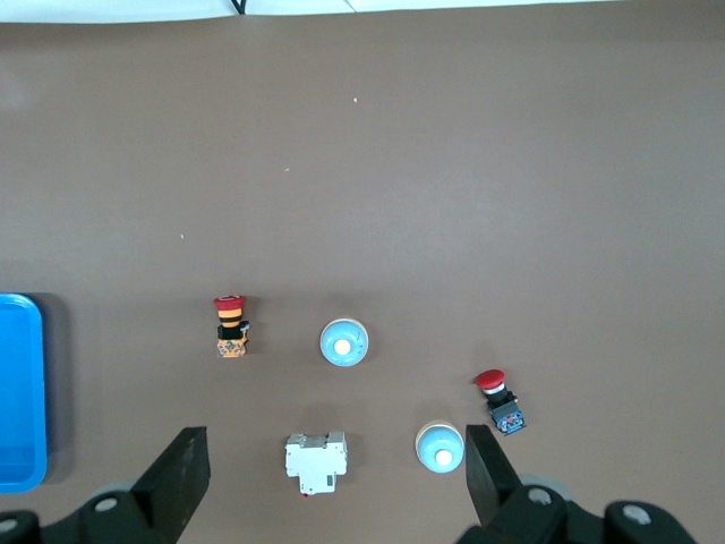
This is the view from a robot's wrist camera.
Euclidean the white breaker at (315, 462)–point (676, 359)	50.1 cm.
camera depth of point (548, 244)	58.0 cm.
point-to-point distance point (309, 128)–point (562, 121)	33.2 cm.
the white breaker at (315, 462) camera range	56.4 cm.
